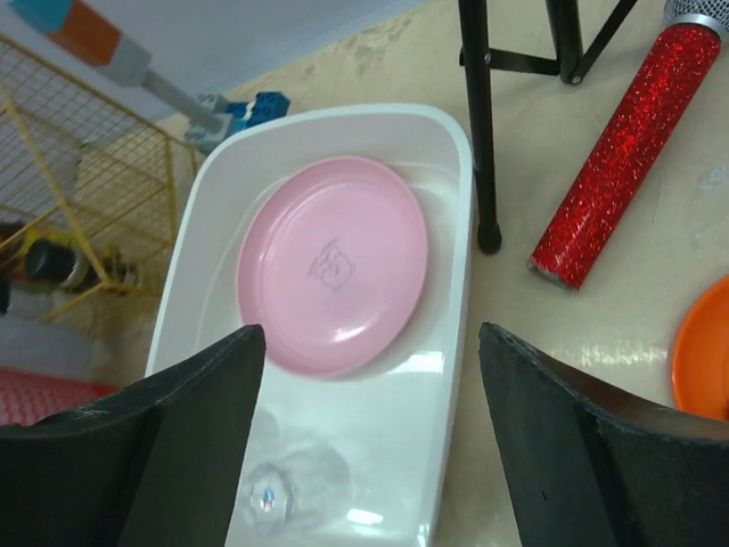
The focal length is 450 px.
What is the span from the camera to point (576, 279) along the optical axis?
0.29 metres

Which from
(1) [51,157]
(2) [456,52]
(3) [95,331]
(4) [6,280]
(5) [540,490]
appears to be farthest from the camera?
(1) [51,157]

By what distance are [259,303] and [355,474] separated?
7.46 inches

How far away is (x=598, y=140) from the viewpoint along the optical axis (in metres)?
0.31

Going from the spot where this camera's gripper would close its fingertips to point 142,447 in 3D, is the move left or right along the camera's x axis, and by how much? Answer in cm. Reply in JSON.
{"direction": "left", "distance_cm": 3.6}

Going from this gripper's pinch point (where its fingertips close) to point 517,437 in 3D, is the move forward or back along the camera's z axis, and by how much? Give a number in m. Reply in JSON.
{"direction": "back", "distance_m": 0.041}

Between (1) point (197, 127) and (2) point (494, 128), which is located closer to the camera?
(2) point (494, 128)

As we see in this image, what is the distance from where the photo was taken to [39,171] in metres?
0.69

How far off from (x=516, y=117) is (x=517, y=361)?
0.32 meters

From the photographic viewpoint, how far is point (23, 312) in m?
0.46

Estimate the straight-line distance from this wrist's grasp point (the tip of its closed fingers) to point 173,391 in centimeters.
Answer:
7.2

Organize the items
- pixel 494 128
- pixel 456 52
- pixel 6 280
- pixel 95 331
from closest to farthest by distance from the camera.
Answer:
pixel 494 128, pixel 456 52, pixel 6 280, pixel 95 331

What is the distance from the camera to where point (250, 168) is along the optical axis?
0.43 meters

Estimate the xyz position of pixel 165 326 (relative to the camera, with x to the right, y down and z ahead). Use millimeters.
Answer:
(-187, 41, 402)

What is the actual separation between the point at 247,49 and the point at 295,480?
1.613 feet

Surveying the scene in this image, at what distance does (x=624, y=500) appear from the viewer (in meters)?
0.06

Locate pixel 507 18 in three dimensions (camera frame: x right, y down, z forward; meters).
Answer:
(0.120, -0.234, 0.397)

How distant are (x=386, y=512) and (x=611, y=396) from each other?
1.001 feet

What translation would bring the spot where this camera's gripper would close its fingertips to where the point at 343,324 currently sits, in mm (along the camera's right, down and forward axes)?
(-26, 21, 251)

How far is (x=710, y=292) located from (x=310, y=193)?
0.33 metres

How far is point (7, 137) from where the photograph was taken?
0.66 m

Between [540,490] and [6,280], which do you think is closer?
[540,490]

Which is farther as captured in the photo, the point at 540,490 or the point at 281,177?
the point at 281,177

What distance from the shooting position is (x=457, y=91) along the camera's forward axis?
1.325ft

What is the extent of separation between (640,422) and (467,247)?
222 millimetres

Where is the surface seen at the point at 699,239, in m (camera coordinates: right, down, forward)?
(0.214, -0.027, 0.291)

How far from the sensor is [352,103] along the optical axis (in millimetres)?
460
